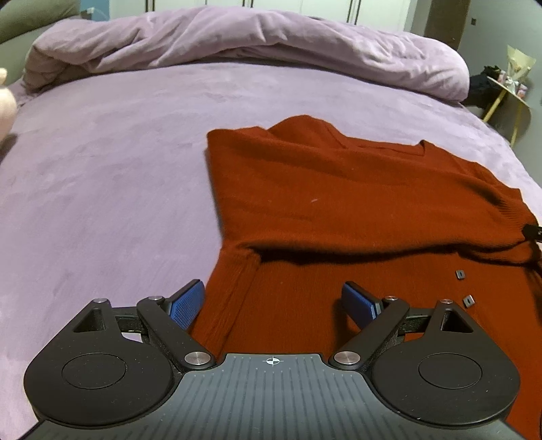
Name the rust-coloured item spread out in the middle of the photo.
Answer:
a folded garment
Along the viewing direction, how far away is the rolled purple duvet near (253, 43), in cm? Round it. Leave out the unit.
Answer:
57
Is the spot at pixel (215, 207) at a shallower depth than the spot at pixel (407, 31)? Reply YES or NO.
Answer:
YES.
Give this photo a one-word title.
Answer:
Laundry
Which is closest to the camera between the rust-red knit sweater near (356, 203) and the spot at pixel (153, 313)?
Answer:
spot at pixel (153, 313)
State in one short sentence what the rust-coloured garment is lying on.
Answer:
The garment is lying on a bed with a pale purple cover.
Would the purple bed near (101, 169) be more than 10 cm from the camera in this shot? Reply YES or NO.
Answer:
YES.
